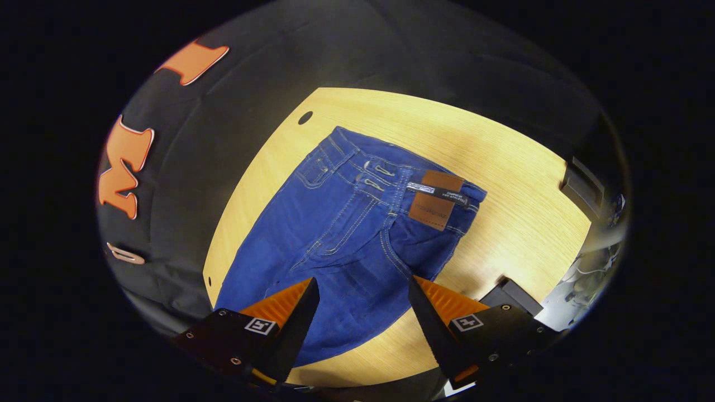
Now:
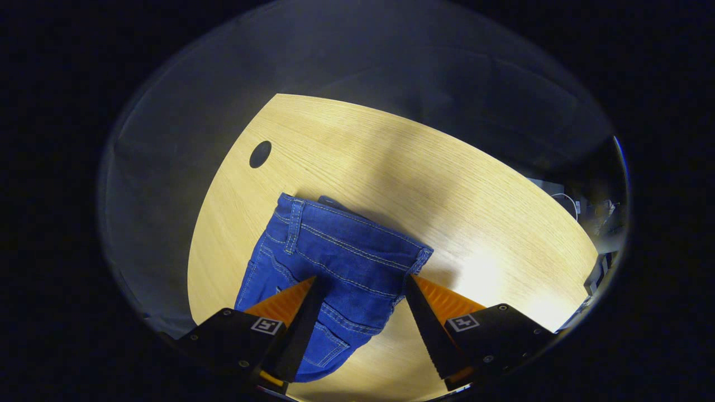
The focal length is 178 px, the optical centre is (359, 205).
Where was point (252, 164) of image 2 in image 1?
[300, 122]
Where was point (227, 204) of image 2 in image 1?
[278, 147]
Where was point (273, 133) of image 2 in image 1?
[316, 107]
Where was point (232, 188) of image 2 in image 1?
[284, 138]
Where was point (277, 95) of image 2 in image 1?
[319, 88]
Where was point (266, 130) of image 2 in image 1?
[311, 106]
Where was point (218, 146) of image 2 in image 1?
[277, 116]
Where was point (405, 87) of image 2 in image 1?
[414, 85]
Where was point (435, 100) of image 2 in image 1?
[440, 94]
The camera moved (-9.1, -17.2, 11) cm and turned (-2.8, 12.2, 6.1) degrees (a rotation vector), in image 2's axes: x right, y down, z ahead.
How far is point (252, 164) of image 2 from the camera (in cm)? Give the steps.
Same point in image 1: (300, 122)
Lens distortion: too large to triangulate
Depth ≈ 25.6 cm
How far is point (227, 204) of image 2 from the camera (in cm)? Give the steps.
Same point in image 1: (278, 147)
Lens distortion: too large to triangulate
Depth ≈ 26.2 cm
